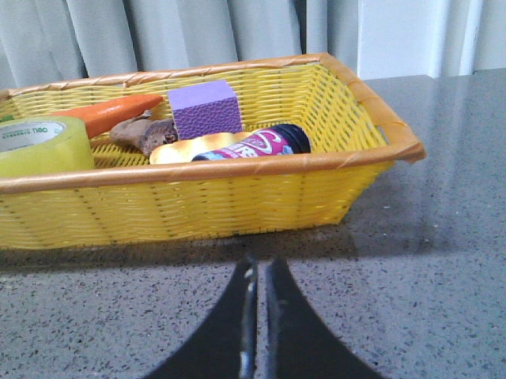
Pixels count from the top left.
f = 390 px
what sideways move puts the gripper in line with the carrot at <100, 116> (inches)? Roughly is fine. -> 6 inches left.
What is the depth gap between the gripper fingertips and the yellow basket at <129, 200>, along the approach direction only (inches)? Roughly is fine. -> 4 inches.
In this wrist-cam shot, is the purple block at <206, 106> right of the fingers? Write 1 for yes and 0 for no. -> 0
How far does the tape at <46, 144> sit from the gripper fingertips (inches)? Roughly is fine. -> 10 inches.
